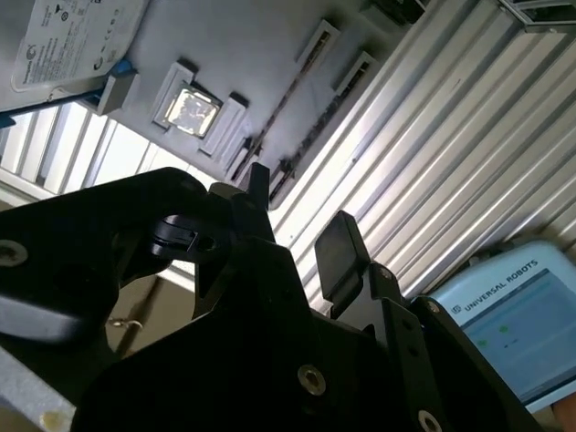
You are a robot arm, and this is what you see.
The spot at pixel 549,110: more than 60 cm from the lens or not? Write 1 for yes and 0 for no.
0

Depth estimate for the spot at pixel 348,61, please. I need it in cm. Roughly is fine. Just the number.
28

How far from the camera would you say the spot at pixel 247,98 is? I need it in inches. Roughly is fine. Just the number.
12

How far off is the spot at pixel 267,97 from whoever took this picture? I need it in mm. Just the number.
294

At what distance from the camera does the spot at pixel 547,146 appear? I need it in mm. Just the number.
317

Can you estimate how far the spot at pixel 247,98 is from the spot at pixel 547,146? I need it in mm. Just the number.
266

